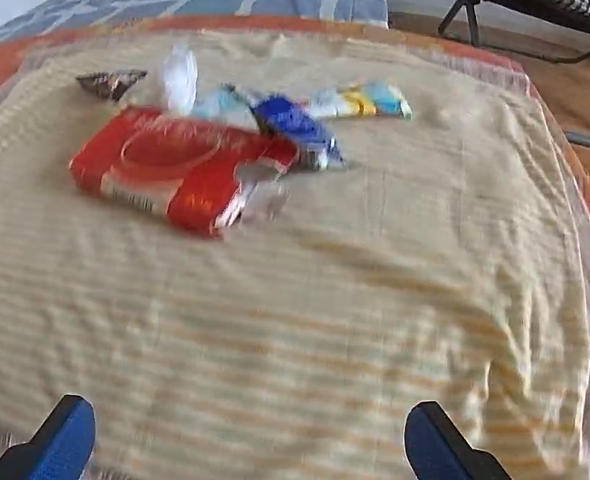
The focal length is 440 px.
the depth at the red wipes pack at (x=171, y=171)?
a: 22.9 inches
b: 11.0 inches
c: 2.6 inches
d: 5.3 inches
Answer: b
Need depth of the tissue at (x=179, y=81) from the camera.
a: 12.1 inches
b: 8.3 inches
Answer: a
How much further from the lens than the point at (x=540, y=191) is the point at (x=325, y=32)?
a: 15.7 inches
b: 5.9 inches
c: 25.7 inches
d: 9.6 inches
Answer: d
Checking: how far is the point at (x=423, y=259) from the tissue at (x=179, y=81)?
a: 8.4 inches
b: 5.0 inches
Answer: a
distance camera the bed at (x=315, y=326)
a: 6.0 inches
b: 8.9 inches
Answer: b
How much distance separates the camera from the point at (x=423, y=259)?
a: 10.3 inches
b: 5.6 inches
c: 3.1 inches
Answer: a
